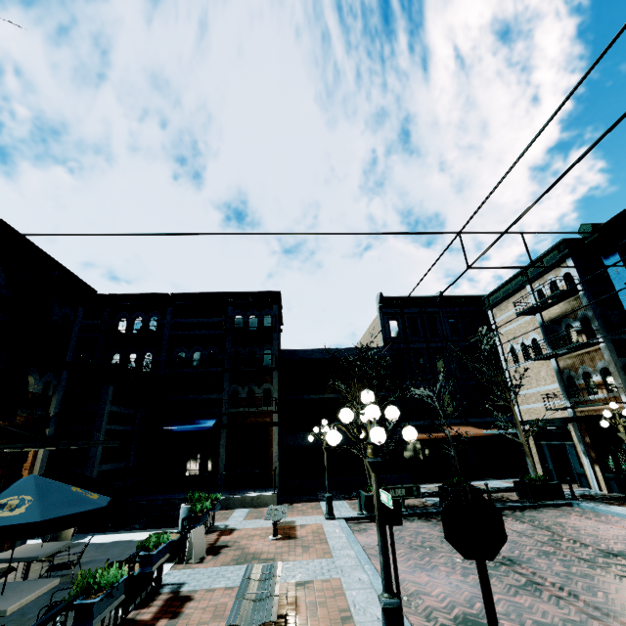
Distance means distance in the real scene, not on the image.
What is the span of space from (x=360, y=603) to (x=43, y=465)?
12197 mm

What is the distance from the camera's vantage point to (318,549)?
29.8 feet

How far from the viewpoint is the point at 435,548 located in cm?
905

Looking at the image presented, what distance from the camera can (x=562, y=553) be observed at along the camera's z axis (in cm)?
825

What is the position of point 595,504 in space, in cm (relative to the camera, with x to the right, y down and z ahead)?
(1128, 764, 1251)

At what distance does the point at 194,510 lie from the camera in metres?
9.48

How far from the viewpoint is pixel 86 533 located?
11.9 metres

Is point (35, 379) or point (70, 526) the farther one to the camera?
point (35, 379)

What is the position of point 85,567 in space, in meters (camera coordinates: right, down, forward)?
(-6.16, 6.90, 8.48)

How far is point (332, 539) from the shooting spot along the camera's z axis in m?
9.80

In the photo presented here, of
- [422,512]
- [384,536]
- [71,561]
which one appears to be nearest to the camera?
[384,536]

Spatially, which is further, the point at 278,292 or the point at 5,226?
the point at 278,292

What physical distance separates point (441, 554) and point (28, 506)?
9504 millimetres

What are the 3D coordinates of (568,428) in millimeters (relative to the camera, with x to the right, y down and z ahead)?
(13369, 6058, 16359)

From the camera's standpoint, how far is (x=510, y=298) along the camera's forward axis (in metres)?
20.6

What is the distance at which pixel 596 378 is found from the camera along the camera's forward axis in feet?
48.7

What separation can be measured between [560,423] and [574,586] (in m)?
13.0

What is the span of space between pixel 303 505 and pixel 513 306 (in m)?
17.4

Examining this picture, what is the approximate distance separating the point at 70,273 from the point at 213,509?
1087 centimetres

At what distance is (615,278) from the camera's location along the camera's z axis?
1351cm

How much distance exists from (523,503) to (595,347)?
7991 mm

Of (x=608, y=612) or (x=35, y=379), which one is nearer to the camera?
(x=608, y=612)

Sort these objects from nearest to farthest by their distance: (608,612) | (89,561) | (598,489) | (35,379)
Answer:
(608,612) → (89,561) → (35,379) → (598,489)
